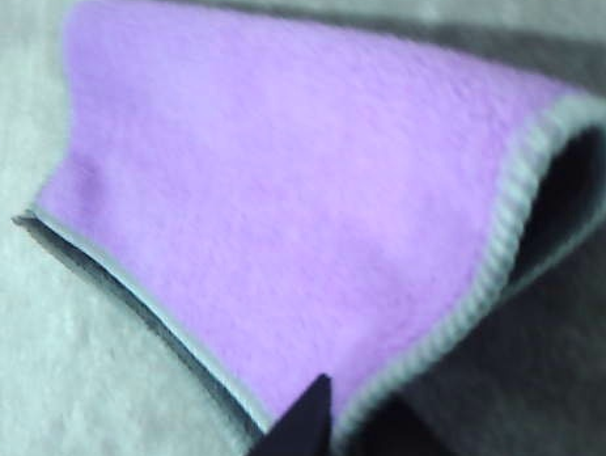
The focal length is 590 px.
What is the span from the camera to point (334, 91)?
136mm

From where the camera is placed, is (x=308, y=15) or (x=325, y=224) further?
(x=308, y=15)

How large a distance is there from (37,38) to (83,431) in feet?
0.768

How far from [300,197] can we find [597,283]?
0.256 feet

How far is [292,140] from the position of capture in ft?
0.508

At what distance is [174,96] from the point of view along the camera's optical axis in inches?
7.97

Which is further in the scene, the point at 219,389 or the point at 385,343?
the point at 219,389

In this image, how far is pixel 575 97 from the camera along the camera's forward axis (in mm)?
91

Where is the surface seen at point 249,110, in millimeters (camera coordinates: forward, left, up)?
(169, 15, 33)

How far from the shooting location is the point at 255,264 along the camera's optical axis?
171mm

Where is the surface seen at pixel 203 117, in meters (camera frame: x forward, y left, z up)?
(0.191, 0.031, 0.035)

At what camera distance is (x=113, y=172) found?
0.244m

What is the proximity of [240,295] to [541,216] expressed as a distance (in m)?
0.096

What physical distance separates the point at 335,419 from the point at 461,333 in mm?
27

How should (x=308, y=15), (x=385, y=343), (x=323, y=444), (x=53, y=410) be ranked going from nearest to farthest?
(x=323, y=444) < (x=385, y=343) < (x=308, y=15) < (x=53, y=410)

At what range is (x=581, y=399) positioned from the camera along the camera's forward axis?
0.101m

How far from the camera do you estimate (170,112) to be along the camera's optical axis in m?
0.207

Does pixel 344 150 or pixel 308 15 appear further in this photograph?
pixel 308 15

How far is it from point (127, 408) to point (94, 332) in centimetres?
4.7

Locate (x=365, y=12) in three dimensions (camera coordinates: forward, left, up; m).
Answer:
(0.151, -0.016, 0.054)

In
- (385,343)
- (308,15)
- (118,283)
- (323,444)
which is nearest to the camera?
(323,444)

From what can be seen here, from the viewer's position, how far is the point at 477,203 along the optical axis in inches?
3.92

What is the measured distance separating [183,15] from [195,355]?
0.356 ft
